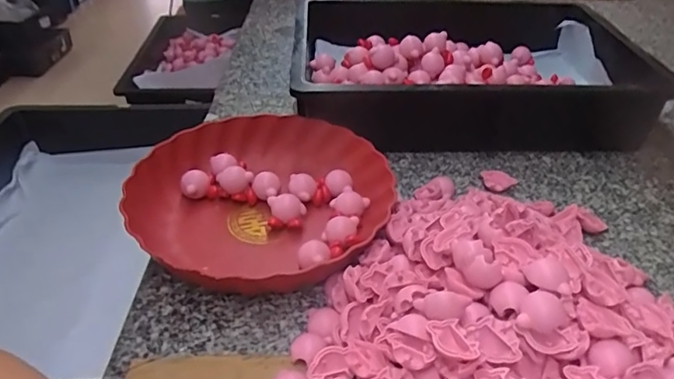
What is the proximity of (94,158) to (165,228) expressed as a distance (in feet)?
1.899

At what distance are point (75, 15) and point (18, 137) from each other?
6.302 feet

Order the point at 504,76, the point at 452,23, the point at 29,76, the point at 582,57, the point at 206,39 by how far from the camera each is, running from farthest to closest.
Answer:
the point at 29,76 > the point at 206,39 > the point at 452,23 > the point at 582,57 > the point at 504,76

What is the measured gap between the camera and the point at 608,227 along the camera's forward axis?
50.7cm

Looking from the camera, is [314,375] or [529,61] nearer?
[314,375]

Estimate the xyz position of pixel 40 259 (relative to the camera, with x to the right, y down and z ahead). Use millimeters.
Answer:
(-499, 117, 893)

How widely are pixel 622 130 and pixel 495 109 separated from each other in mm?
155

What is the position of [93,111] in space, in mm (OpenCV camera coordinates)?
(-420, -135, 907)

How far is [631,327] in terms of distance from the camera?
340 mm

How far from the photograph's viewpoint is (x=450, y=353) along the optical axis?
12.86 inches

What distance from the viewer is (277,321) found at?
41.7 centimetres

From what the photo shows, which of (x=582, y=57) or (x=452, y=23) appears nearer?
(x=582, y=57)

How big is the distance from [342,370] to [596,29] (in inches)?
23.76

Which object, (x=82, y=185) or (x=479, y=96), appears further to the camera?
(x=82, y=185)

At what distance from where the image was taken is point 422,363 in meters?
0.330

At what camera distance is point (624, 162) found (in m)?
0.597

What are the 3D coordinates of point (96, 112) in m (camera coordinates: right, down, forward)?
(-0.414, -0.134, 0.905)

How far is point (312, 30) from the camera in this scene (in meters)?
0.746

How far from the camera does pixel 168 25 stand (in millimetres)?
1247

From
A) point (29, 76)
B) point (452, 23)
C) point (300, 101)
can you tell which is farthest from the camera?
point (29, 76)

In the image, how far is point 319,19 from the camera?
0.764m

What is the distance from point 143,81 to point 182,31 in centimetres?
30.3

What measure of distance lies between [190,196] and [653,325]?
0.405 meters
